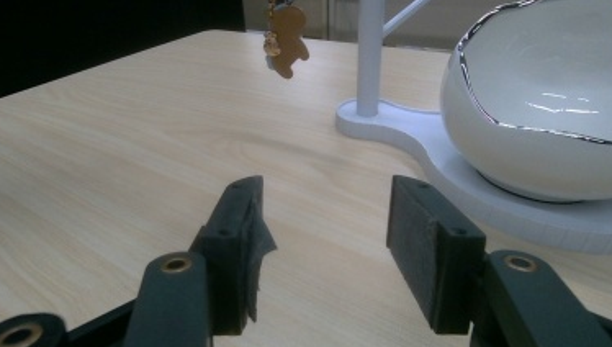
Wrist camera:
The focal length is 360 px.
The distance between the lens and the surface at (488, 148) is 7.8 in.
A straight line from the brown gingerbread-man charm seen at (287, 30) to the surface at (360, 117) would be 4.0 in long.
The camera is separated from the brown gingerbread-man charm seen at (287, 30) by 10.5 in.
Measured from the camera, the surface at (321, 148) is 12.2 in away.
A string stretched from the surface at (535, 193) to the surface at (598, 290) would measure 2.2 in.
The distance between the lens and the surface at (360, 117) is 12.8 in.
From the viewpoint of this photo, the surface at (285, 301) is 7.2 in away.
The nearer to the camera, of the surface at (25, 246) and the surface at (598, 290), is the surface at (598, 290).
